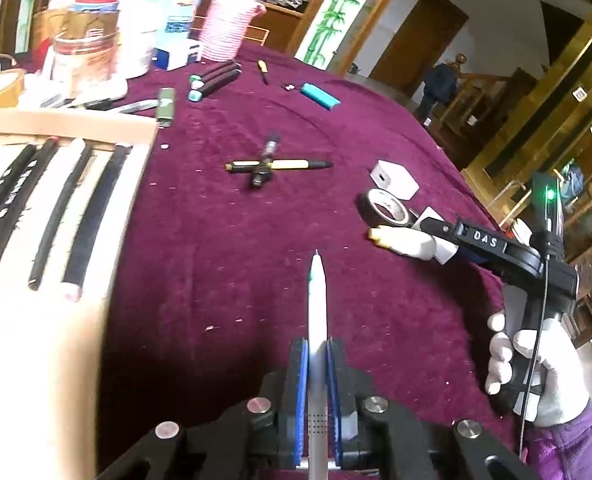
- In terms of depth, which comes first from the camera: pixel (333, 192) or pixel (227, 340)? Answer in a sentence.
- In the depth comparison of pixel (333, 192) and pixel (227, 340), the closer one is pixel (227, 340).
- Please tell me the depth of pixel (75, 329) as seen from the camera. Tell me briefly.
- The picture puts pixel (75, 329) at a depth of 5.1 inches.
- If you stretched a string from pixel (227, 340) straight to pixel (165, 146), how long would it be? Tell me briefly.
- distance from pixel (227, 340) to pixel (165, 146) is roughly 7.7 inches
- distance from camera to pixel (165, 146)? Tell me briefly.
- Pixel (165, 146) appears at a camera distance of 10.1 inches.
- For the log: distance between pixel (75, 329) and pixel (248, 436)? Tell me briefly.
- distance from pixel (75, 329) to pixel (248, 436) is roughly 5.2 inches
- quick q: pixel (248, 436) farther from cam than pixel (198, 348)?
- Nope.
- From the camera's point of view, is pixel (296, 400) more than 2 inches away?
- Yep.
